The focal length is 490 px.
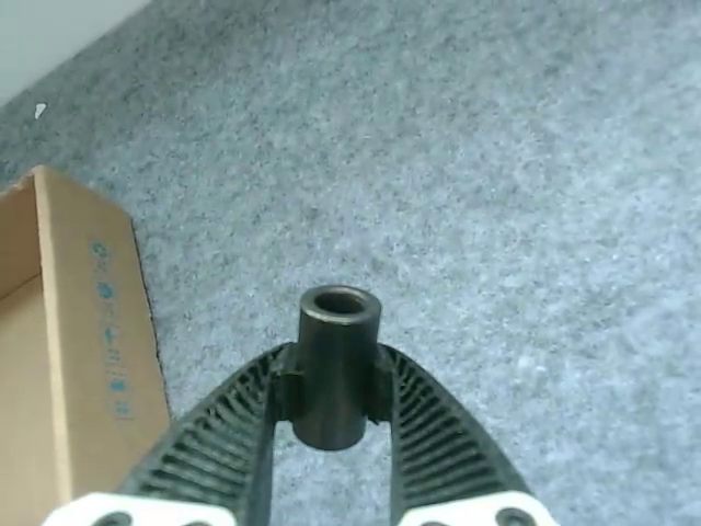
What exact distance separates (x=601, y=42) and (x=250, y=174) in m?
0.16

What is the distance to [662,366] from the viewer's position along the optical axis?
0.15m

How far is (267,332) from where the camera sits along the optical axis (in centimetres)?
20.7

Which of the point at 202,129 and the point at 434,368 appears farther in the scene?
the point at 202,129

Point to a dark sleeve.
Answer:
(338, 318)

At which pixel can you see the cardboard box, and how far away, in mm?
(66, 330), 182 mm

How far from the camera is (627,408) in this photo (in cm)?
15.0

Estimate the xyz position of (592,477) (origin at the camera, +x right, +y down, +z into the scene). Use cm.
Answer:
(6.8, 6.3, 14.7)

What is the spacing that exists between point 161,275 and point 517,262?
0.546 ft

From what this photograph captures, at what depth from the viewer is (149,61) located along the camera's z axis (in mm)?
304

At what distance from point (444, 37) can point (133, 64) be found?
0.659ft

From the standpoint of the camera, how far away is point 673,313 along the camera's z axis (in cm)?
15.4

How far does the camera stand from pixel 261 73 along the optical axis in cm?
26.3

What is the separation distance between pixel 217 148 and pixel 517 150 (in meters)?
0.15

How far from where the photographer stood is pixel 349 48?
0.802 feet

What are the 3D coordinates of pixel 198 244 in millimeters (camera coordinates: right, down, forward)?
(-79, -9, 239)

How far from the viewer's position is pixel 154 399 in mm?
208

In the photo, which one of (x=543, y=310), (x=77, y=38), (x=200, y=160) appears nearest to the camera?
(x=543, y=310)

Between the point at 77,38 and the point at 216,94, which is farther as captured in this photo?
the point at 77,38
